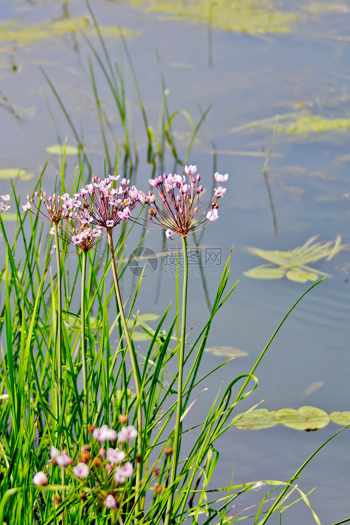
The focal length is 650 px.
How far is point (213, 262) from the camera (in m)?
1.466
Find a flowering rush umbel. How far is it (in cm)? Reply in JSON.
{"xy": [182, 202], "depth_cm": 71.6}
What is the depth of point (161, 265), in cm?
147.5
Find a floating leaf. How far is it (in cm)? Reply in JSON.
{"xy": [303, 418], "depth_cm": 107.3}
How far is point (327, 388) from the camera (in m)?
1.138
